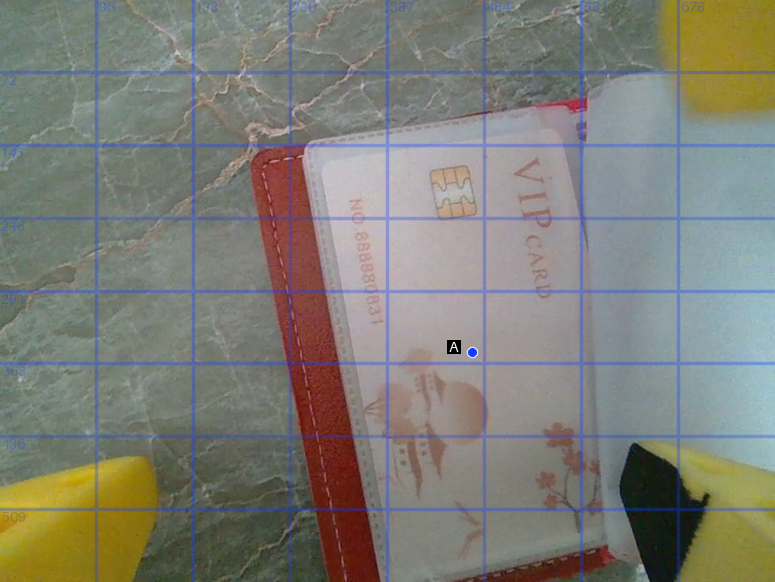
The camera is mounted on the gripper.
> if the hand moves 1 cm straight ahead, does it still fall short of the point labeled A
yes
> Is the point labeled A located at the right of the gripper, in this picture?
yes
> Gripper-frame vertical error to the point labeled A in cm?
Roughly 1.3 cm up.
